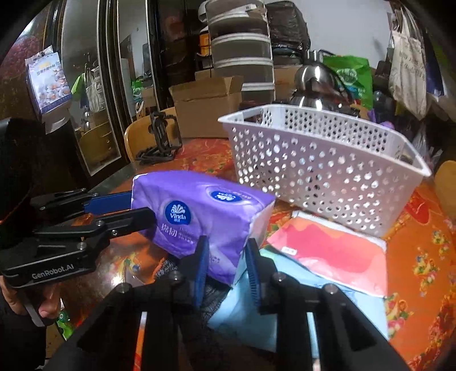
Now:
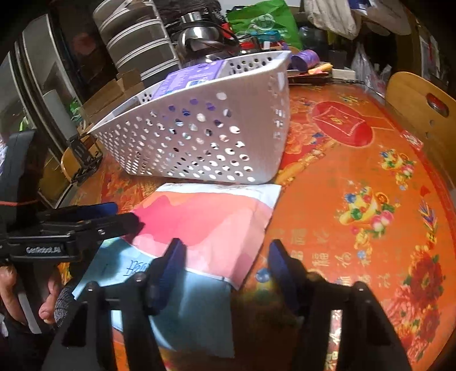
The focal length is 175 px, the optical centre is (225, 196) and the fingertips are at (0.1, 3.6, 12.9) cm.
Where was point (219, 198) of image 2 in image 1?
[361, 241]
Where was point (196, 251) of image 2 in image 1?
[363, 278]
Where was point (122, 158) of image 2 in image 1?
[246, 165]
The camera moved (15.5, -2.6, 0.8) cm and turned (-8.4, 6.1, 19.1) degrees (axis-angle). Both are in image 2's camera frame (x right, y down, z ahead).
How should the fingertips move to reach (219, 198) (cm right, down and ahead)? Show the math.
Match in image 1: (361, 241)
Lens distortion: too large to triangulate
Estimated depth ≈ 16.1 cm
Right of the camera = (x - centre x) * depth / focal length = (219 - 225) * 16.1 / 175 = -0.6 cm
Down from the camera = (y - centre y) * depth / focal length = (198 - 196) * 16.1 / 175 = 0.2 cm
Offset = (right, down, depth) - fingertips = (-0.6, 0.2, 16.1) - (0.1, 3.6, 12.9) = (-0.7, -3.4, 3.2) cm
Is that point where the fingertips would close? no
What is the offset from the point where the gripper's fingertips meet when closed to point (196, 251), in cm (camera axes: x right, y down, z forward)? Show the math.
Match in image 1: (363, 278)
Lens distortion: too large to triangulate
Estimated depth ≈ 12.1 cm
Right of the camera ≈ -2.1 cm
Down from the camera ≈ 4.0 cm
Offset = (right, down, depth) - fingertips = (-2.1, 4.0, 12.1) - (0.1, 3.6, 12.9) = (-2.2, 0.4, -0.8) cm
Is that point where the fingertips would close? maybe
